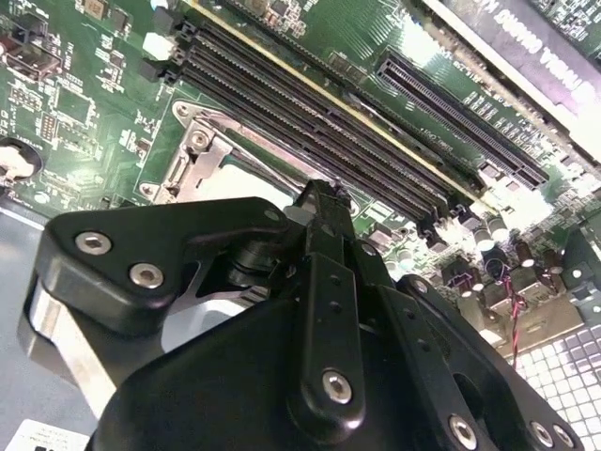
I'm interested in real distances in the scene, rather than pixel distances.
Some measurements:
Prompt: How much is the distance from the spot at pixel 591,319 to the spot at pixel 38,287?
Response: 221 mm

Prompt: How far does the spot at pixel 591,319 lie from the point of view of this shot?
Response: 177 mm

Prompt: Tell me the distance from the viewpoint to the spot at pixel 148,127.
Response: 176 mm

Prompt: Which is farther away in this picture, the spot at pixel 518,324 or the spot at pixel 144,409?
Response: the spot at pixel 518,324

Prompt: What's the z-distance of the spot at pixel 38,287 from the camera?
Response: 69 mm

